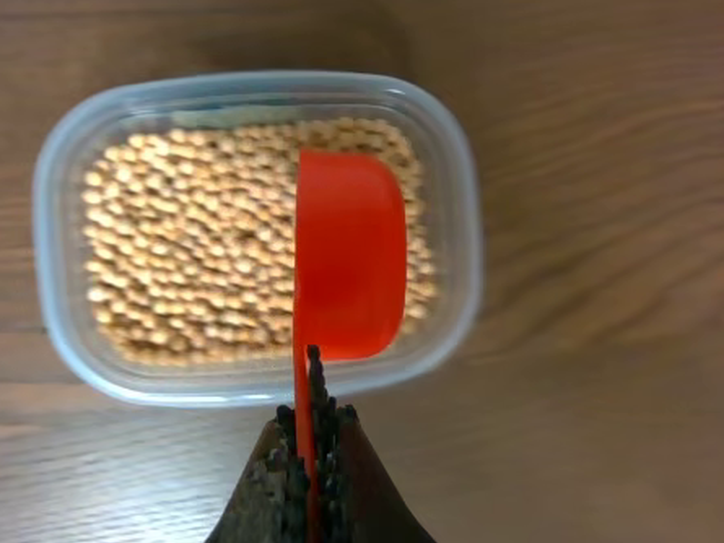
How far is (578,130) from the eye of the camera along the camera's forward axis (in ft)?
0.984

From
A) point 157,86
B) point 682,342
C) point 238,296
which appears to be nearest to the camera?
point 157,86

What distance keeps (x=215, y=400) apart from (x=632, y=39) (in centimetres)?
29.1

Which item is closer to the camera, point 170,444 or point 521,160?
point 170,444

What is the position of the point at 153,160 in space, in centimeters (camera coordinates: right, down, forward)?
(-7.9, -4.2, 19.2)

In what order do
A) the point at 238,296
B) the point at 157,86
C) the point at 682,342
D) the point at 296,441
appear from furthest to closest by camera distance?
the point at 682,342 > the point at 238,296 > the point at 157,86 > the point at 296,441

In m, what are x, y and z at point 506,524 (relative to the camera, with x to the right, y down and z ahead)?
(0.076, 0.134, 0.291)

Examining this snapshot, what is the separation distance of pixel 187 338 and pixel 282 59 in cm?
14.7

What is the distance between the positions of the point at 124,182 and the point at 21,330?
0.104 m

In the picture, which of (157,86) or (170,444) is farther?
(170,444)

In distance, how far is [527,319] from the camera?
0.294m

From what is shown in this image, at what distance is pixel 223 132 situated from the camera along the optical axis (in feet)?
0.646

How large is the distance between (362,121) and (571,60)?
15.2 cm

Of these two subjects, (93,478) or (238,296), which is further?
(93,478)

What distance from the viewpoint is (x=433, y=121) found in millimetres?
202

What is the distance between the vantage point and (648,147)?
0.310 metres

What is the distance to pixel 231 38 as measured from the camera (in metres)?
0.252

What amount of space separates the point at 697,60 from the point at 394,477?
0.283 metres

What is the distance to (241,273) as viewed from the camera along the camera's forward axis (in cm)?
20.3

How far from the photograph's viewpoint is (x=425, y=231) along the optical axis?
0.713 ft

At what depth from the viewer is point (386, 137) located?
0.702ft

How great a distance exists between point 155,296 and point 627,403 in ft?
0.847

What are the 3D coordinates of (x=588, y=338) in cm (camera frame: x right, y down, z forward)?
(12.1, 3.7, 30.2)
